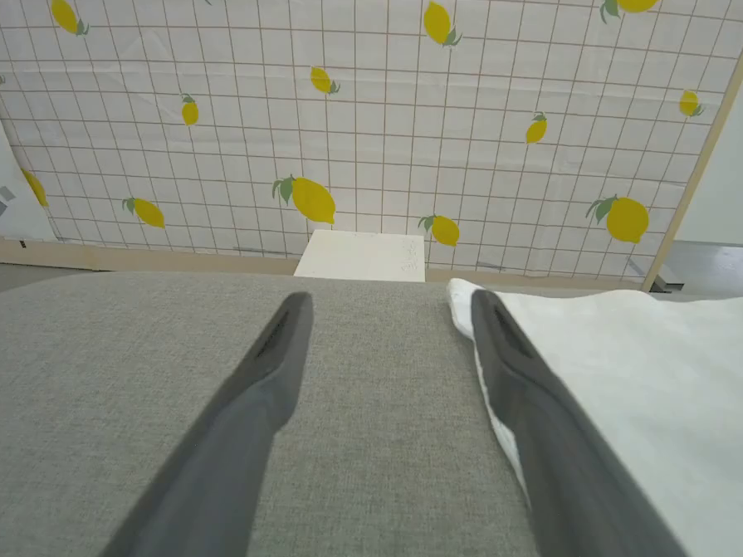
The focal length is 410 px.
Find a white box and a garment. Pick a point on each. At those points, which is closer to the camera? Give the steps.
White box: at (360, 256), depth ≈ 74.8 cm
Garment: at (717, 407), depth ≈ 19.6 cm
Compare the depths: 19.6 < 74.8
Closer to the camera: garment
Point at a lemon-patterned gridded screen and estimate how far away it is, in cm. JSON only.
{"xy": [344, 117], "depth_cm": 70.1}
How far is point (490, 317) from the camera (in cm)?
11.4
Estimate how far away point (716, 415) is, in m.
0.191
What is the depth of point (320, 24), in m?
0.625
